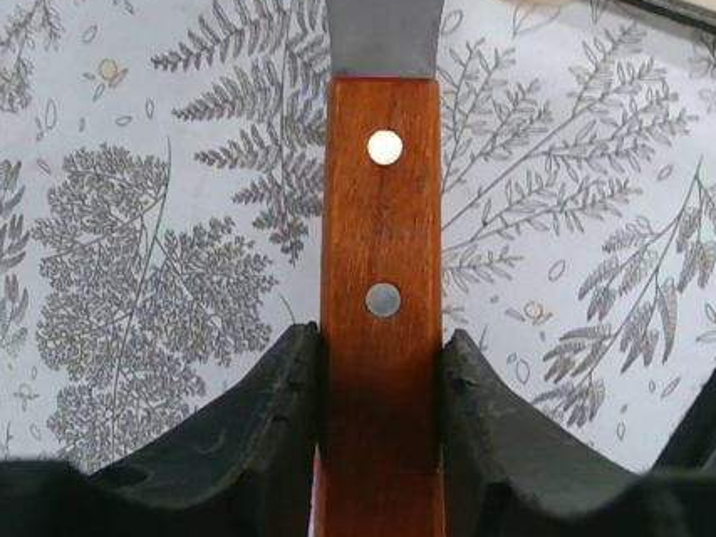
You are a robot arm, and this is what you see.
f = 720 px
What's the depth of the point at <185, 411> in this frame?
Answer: 0.303 m.
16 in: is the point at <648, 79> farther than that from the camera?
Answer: No.
